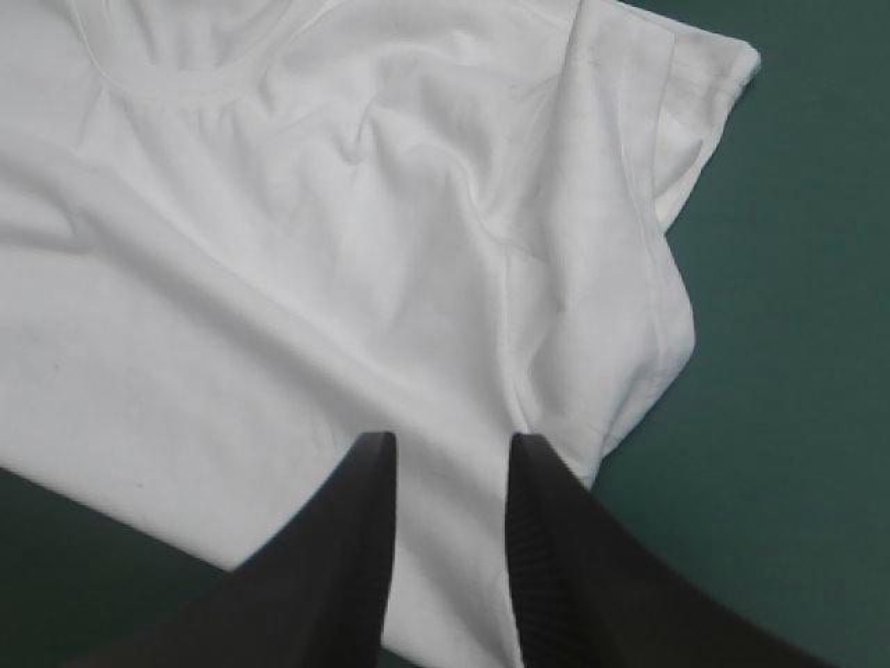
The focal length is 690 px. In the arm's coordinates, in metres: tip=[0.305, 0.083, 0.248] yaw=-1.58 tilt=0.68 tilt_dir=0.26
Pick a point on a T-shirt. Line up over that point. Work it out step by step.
T-shirt: pixel (348, 209)
Where the gripper would land: (530, 498)
Offset right in the image ≈ -0.085 m
Offset up in the image ≈ 0.133 m
Image right, in the arm's axes = (cos(yaw), sin(yaw)) = (cos(-1.58), sin(-1.58)) = (-0.009, -1.000)
Image up, in the arm's axes = (-sin(yaw), cos(yaw)) = (1.000, -0.009)
Move = offset right × image right + offset up × image up = -0.085 × (-0.009, -1.000) + 0.133 × (1.000, -0.009) = (0.134, 0.084) m
Goal = tip + move = (0.305, 0.083) + (0.134, 0.084) = (0.439, 0.167) m
Length of the move = √(0.134² + 0.084²) = 0.158 m
Lined up already (within 0.02 m)? 0.158 ≥ 0.02, so no
